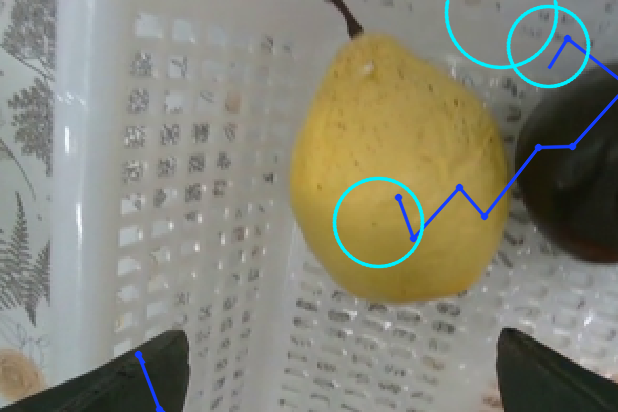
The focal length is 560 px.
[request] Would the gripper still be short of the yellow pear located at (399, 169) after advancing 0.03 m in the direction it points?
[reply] Yes
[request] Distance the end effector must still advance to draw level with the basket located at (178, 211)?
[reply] 0.056 m
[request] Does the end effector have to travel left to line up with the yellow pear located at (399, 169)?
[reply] No
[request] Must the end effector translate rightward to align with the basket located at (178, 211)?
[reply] No
